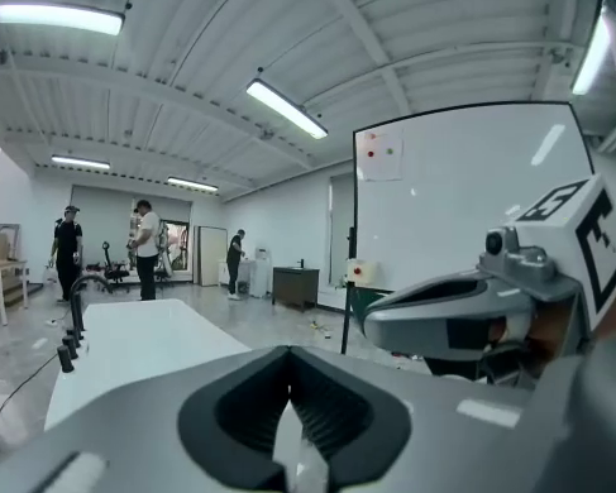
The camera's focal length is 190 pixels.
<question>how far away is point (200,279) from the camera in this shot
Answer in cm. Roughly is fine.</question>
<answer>450 cm</answer>
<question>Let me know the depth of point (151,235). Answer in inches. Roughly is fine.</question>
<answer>81 in</answer>
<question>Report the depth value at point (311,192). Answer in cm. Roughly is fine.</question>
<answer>371 cm</answer>
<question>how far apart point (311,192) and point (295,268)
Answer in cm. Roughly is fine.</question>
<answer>152 cm</answer>
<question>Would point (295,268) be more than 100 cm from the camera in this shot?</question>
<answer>yep</answer>
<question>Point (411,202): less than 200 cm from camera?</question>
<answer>yep</answer>
